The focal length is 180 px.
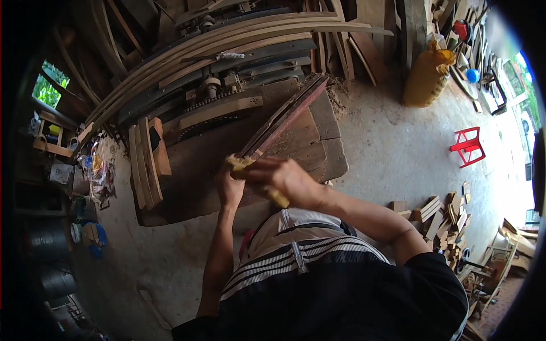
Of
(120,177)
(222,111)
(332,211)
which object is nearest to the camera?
(332,211)

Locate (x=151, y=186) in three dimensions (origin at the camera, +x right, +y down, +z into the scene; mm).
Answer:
(-376, 42, 418)

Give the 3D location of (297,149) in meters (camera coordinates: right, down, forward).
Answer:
(0.054, -0.063, 0.489)

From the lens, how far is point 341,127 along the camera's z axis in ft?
4.494

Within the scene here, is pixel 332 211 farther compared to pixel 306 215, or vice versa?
pixel 306 215

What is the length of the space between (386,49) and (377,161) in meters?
1.158

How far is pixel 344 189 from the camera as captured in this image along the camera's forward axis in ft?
4.226

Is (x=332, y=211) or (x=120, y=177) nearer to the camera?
(x=332, y=211)

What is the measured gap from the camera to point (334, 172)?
0.500 metres

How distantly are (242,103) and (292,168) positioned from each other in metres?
0.306

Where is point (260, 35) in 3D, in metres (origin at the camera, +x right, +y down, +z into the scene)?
(-0.076, -0.594, 0.588)

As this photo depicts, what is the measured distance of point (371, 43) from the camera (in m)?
1.117

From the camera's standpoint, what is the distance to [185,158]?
19.86 inches

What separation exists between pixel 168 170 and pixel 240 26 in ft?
2.350

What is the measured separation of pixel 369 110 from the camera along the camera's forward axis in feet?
4.457

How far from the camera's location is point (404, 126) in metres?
1.334

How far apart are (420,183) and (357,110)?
3.028 feet

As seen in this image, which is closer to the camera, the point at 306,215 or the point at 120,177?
the point at 306,215

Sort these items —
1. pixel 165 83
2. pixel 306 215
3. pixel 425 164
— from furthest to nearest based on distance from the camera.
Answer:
pixel 425 164 > pixel 165 83 > pixel 306 215

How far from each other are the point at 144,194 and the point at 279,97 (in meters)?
0.522

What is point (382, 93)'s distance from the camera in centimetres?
134.7

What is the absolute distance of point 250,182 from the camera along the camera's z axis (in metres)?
0.295

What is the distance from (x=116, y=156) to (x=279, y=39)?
86.52 inches
